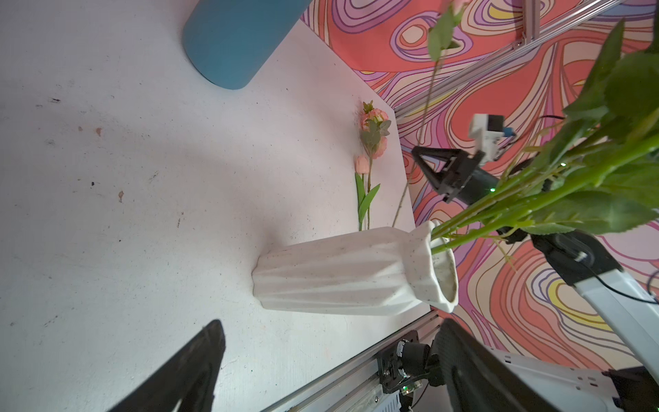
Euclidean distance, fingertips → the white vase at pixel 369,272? About 10.7 cm
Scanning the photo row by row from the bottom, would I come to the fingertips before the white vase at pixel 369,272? Yes
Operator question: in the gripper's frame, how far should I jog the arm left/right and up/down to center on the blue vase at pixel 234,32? Left: 11.5 cm / up: 13.4 cm
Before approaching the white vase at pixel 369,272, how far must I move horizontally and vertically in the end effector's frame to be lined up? Right: 3.3 cm / down: 5.0 cm
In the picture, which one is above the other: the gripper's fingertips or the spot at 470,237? The spot at 470,237
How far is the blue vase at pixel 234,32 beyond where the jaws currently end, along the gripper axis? About 26.9 cm
